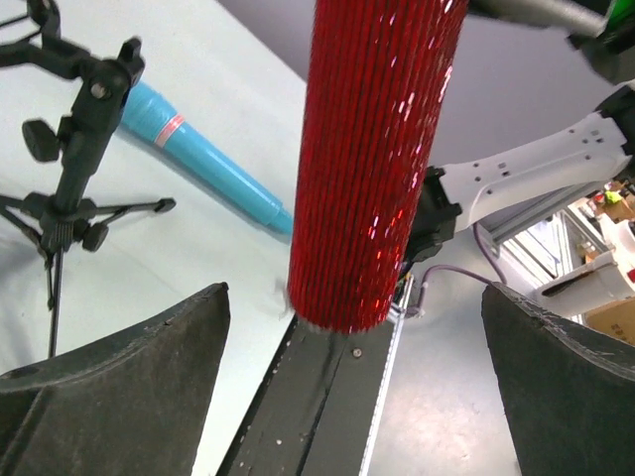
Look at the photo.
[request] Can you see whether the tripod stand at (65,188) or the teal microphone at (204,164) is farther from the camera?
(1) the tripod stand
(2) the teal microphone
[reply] 2
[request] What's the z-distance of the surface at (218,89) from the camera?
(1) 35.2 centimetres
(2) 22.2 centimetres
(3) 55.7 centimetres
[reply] 3
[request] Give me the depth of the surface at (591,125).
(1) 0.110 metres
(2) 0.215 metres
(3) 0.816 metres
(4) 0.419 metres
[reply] 4
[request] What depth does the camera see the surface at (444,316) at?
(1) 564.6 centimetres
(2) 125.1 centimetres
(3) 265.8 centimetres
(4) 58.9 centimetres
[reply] 4
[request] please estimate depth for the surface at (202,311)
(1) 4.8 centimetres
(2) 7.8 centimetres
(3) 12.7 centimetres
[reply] 3
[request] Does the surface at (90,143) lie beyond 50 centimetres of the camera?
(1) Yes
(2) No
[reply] 2
